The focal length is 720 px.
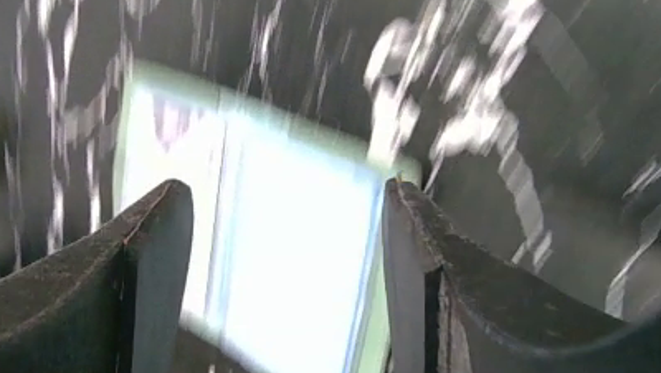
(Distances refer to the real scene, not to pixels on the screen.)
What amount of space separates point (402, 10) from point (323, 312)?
114 millimetres

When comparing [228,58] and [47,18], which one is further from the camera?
[47,18]

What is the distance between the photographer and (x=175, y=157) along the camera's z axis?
0.305m

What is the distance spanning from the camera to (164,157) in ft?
1.015

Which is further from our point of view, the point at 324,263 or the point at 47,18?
the point at 47,18

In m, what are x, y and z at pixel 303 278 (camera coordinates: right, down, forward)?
(-0.010, 0.034, 0.274)

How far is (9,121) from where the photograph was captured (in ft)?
1.332

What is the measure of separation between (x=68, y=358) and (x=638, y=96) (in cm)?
17.2

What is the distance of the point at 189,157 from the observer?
0.985 ft

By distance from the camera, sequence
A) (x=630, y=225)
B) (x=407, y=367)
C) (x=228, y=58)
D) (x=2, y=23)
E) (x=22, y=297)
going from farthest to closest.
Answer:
(x=2, y=23), (x=228, y=58), (x=630, y=225), (x=407, y=367), (x=22, y=297)

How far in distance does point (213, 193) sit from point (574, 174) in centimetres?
14.5

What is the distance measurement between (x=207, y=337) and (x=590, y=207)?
0.612 feet

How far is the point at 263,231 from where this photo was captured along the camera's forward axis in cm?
28.3

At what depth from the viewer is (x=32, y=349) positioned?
0.225 feet

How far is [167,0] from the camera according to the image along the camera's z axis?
30.9cm

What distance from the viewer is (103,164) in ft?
1.170

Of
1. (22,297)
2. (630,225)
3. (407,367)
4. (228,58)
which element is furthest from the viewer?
(228,58)

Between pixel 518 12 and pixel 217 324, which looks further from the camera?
pixel 217 324

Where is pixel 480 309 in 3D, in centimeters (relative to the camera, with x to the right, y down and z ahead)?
(1.6, 1.3, 8.0)

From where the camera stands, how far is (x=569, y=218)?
21.9 centimetres

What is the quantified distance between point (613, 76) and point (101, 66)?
0.792 ft

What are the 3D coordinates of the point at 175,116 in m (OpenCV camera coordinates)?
(-0.065, -0.030, 0.300)

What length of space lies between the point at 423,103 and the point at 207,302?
0.133m
